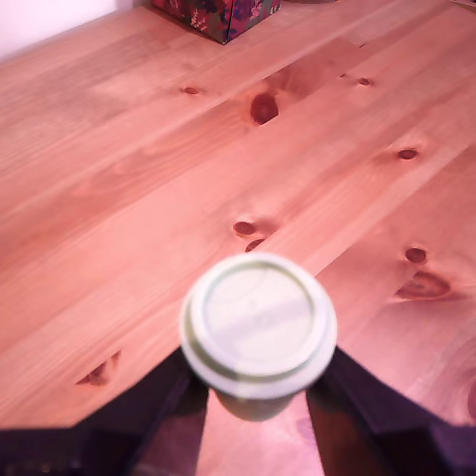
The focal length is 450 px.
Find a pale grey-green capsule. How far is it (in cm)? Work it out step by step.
Position in the image: (258, 324)
Edge pixels: (201, 379), (314, 278)
Span in the image = √((314 - 201)² + (379 - 278)²) = 152 px
Real span ≈ 3.2 cm
Depth = focal length × real span / span in the image = 450 × 3.2 / 152 = 9.5 cm
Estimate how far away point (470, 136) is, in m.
0.410
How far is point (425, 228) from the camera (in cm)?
35.0
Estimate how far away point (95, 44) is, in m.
0.473
